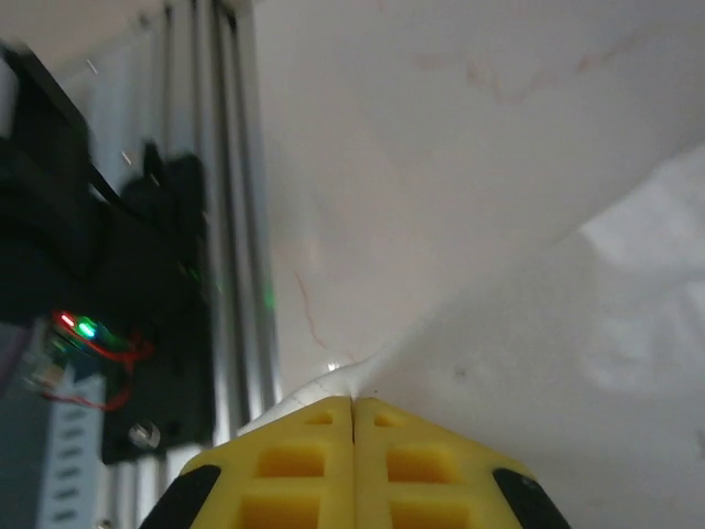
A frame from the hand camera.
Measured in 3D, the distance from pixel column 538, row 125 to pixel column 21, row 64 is twenty-three centimetres.
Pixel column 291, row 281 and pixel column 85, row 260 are ten centimetres apart.
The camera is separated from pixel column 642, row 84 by twenty-one centimetres.
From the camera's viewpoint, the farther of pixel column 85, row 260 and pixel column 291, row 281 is pixel column 291, row 281.
